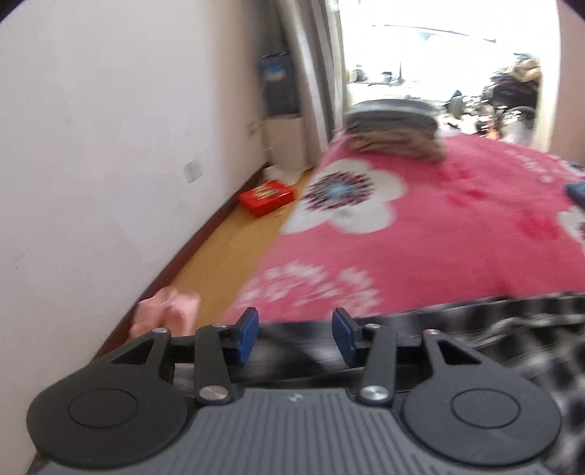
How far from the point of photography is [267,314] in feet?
0.995

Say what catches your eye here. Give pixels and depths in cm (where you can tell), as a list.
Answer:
- bed (420, 255): 32.8 cm
- red box (266, 198): 133.8 cm
- bright window (438, 54)
- white wall (109, 145): 69.5 cm

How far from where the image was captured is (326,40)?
51.62 inches

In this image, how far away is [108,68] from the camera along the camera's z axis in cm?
57.9

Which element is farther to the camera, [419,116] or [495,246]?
[419,116]

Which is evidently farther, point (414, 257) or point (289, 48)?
point (289, 48)

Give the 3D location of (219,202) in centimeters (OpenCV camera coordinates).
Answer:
(-38.0, -23.5, 131.0)

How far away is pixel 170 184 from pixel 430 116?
3.100ft

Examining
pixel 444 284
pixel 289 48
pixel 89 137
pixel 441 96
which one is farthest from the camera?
pixel 441 96

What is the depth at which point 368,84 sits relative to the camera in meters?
1.786

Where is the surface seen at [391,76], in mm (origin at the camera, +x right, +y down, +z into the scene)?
(712, -1296, 1655)

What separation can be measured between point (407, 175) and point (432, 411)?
0.508m

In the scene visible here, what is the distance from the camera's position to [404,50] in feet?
7.234

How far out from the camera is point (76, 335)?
0.661 metres

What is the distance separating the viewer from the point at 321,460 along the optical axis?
4.0 centimetres

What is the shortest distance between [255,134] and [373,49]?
1.909m

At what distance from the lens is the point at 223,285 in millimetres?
1014

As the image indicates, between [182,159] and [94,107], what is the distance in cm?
46.9
